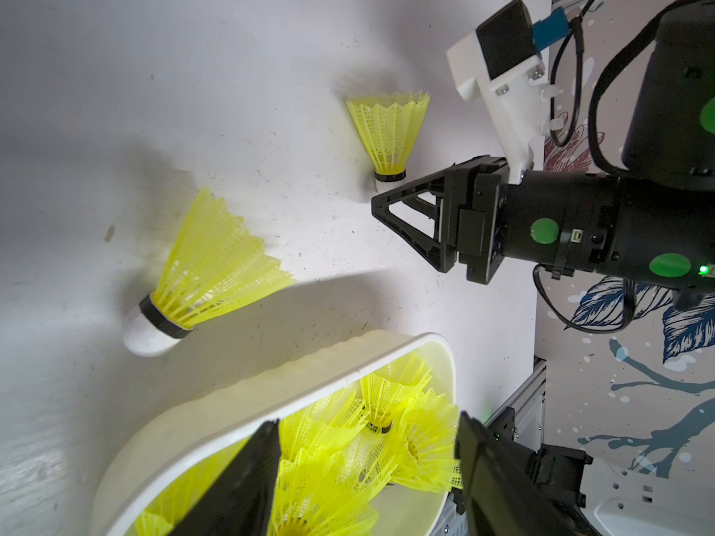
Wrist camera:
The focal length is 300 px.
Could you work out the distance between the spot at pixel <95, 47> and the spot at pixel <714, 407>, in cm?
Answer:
87.8 cm
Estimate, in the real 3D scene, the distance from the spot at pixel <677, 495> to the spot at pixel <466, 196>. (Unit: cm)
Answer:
39.5 cm
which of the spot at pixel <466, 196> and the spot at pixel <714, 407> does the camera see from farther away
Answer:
the spot at pixel <714, 407>
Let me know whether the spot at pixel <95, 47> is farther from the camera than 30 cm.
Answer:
nope
